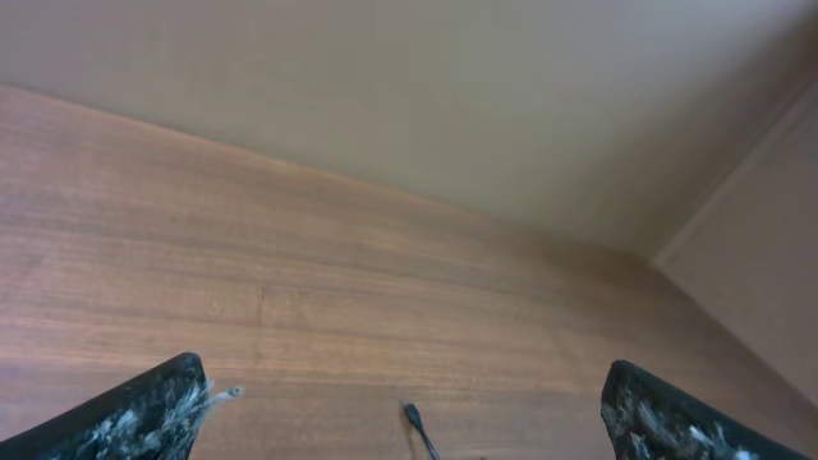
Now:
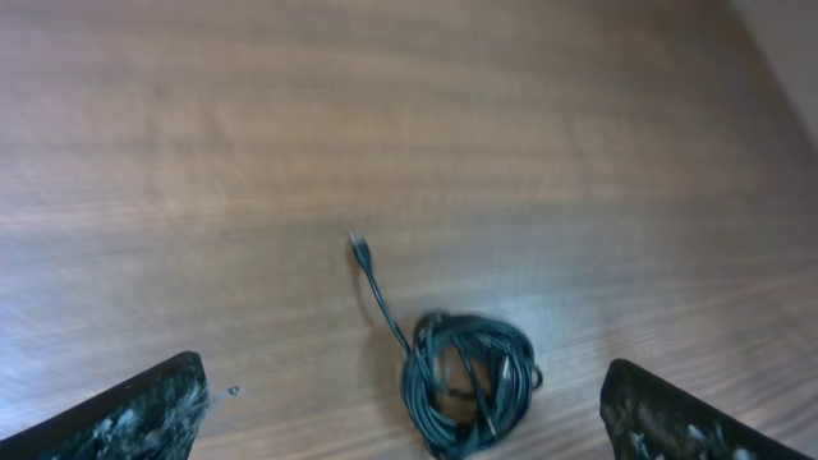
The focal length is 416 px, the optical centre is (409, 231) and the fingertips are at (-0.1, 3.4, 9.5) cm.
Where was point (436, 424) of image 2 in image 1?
out of view
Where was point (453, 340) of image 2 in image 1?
out of view
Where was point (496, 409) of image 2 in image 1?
out of view
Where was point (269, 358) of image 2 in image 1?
out of view
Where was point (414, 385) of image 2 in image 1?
out of view
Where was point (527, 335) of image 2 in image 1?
out of view
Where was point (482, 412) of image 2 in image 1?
out of view
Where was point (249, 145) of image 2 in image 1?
[324, 330]
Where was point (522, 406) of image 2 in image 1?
out of view
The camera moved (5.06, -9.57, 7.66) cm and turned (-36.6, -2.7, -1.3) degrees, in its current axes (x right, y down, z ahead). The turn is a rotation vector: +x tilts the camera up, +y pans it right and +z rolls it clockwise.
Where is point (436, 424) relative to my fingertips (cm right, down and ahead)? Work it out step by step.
Same point in image 1: out of view, so can't triangulate
Depth by eye ≈ 25.4 cm
Right of the camera = (x - centre x) × depth / focal length = (436 - 409) × 25.4 / 416 = 1.6 cm
Down from the camera = (y - centre y) × depth / focal length = (424 - 231) × 25.4 / 416 = 11.8 cm
From the fingertips = (right, down, depth) - fingertips = (1.6, 11.8, 25.4) - (-0.1, 3.4, 9.5) = (1.7, 8.4, 15.9) cm
Between the fingers? no
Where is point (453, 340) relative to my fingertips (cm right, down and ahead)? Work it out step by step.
Same point in image 1: out of view, so can't triangulate
Depth by eye ≈ 28.2 cm
Right of the camera = (x - centre x) × depth / focal length = (453 - 409) × 28.2 / 416 = 3.0 cm
Down from the camera = (y - centre y) × depth / focal length = (340 - 231) × 28.2 / 416 = 7.4 cm
From the fingertips = (right, down, depth) - fingertips = (3.0, 7.4, 28.2) - (-0.1, 3.4, 9.5) = (3.1, 4.0, 18.7) cm
Between the fingers? no
